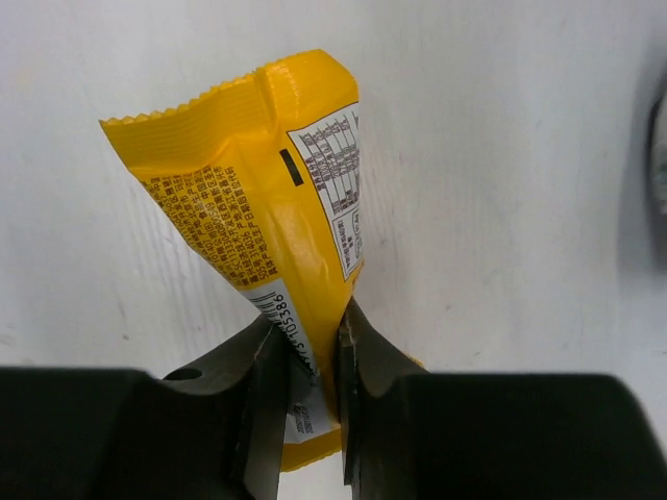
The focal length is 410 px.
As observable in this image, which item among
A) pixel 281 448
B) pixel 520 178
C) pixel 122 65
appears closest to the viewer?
pixel 281 448

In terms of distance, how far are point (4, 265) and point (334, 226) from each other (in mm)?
173

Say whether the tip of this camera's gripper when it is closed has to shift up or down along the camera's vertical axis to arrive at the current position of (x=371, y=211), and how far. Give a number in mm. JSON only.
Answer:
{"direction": "up", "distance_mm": 38}

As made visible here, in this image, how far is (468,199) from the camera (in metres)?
0.20

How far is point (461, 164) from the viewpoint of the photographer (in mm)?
196

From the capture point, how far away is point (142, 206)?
188mm

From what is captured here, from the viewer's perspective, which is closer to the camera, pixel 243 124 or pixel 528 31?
pixel 243 124

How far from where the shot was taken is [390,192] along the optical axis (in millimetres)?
196

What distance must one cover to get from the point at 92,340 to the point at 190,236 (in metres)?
0.14

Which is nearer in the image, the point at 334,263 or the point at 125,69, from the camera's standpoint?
the point at 334,263

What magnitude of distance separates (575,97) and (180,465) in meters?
0.22

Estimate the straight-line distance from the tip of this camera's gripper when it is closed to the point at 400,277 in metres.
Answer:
0.07

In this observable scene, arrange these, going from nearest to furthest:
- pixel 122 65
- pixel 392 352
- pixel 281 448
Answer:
pixel 392 352, pixel 281 448, pixel 122 65

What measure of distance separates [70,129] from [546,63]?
0.723ft

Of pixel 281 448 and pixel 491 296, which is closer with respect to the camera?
pixel 281 448

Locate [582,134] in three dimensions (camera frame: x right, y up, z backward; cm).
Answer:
(12.2, 5.9, -19.8)

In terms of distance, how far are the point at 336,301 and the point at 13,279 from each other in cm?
17.1

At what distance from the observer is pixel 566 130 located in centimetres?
19.7

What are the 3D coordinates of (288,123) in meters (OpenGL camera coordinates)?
(-0.011, 0.033, -0.102)

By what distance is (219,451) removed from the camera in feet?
0.19

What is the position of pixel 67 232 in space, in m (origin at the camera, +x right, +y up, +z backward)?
(-0.124, 0.011, -0.187)

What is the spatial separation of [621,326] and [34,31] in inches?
12.45

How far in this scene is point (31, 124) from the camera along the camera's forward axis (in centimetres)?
17.8

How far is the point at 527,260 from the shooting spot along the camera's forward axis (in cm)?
20.7

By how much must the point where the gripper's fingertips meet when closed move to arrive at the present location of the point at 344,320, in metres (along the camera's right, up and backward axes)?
(0.009, -0.002, 0.034)

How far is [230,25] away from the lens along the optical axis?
0.18 meters

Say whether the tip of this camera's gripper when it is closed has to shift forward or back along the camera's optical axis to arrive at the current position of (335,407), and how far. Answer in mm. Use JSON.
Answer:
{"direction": "back", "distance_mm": 30}
